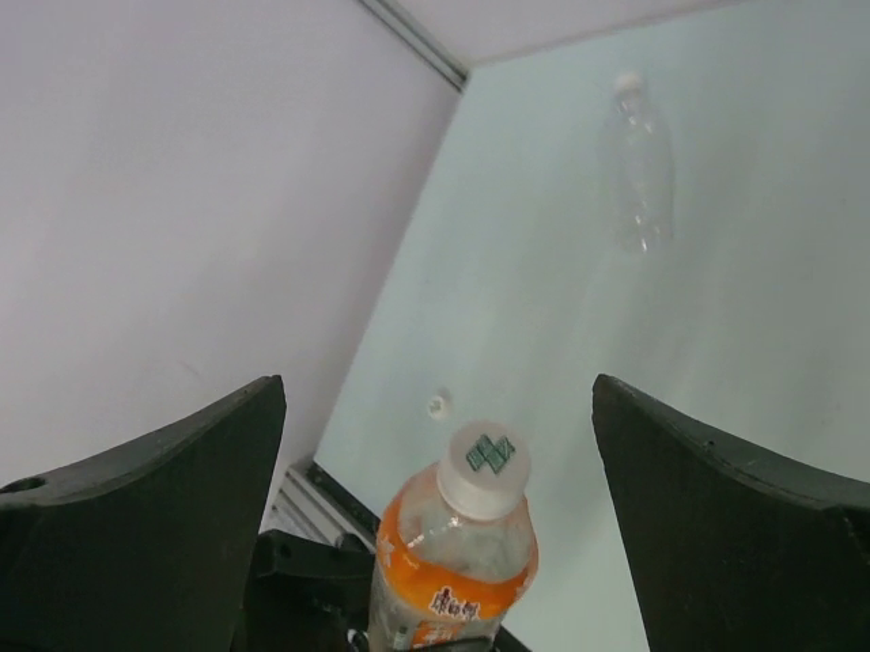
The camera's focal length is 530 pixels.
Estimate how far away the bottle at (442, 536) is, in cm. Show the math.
Physical size: about 6.1 cm
Opposite edges: (378, 536), (534, 536)
Size in pixels = 534 - 378 = 156 px
Depth = focal length * physical size / size in pixels = 530 * 6.1 / 156 = 20.7 cm
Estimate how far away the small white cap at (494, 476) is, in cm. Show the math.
Physical size: about 2.9 cm
Opposite edges: (446, 452), (524, 491)
Size in pixels = sqrt((524 - 446)^2 + (491 - 452)^2) = 87 px
Depth = focal length * physical size / size in pixels = 530 * 2.9 / 87 = 17.7 cm
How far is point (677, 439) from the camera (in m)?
0.096
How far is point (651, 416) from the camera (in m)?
0.110
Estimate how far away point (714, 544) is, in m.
0.083
